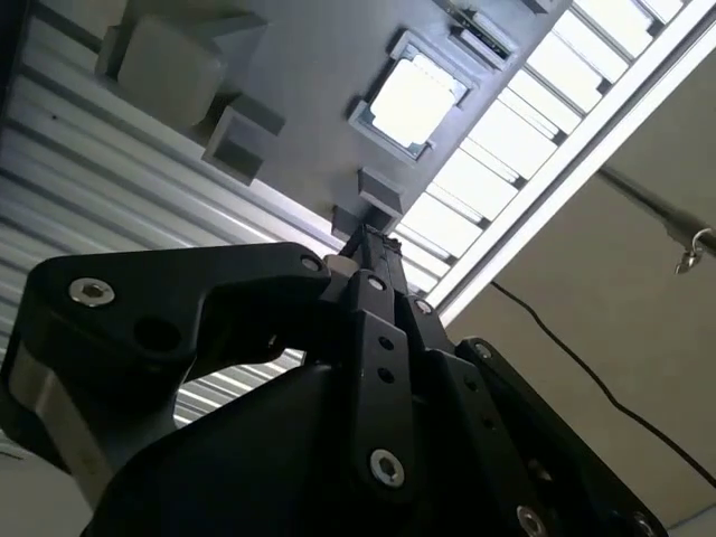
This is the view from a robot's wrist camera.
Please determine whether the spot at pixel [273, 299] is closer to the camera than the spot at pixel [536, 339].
yes
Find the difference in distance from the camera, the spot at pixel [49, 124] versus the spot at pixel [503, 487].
approx. 9.0 inches
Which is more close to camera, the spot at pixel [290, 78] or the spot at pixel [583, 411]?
the spot at pixel [290, 78]
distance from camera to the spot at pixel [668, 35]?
approx. 10.8 inches
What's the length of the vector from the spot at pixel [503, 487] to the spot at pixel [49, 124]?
approx. 13.8 inches
